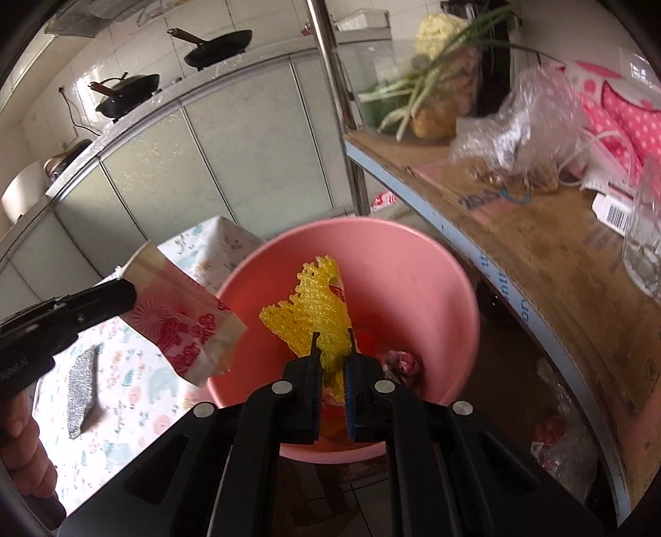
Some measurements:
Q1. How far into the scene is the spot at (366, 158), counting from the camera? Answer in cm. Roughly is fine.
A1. 35

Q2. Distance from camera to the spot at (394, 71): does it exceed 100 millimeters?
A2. yes

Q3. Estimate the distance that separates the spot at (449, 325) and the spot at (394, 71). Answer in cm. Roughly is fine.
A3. 31

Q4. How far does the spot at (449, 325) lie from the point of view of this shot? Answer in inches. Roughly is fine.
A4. 8

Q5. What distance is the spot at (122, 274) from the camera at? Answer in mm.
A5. 107

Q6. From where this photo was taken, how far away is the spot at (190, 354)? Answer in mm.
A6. 128

